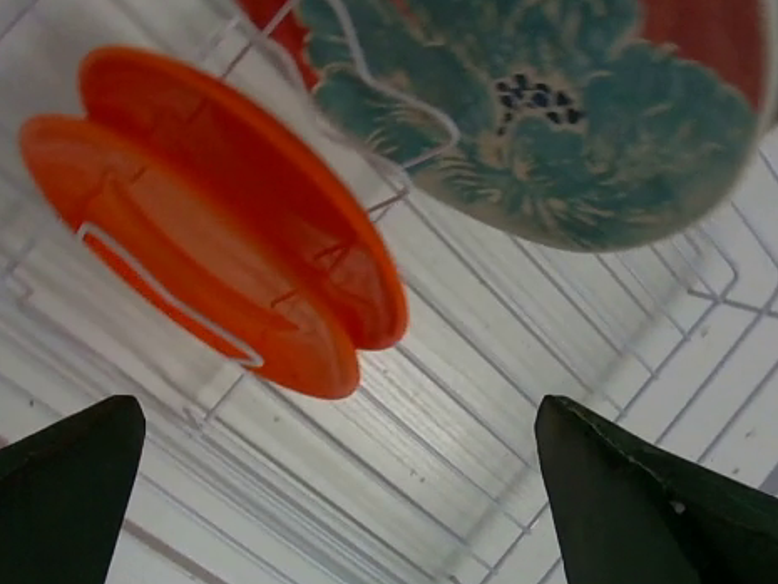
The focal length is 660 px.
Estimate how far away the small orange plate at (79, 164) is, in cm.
22.2
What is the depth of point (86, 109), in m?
0.239
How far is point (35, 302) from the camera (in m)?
0.305
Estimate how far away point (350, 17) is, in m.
0.261
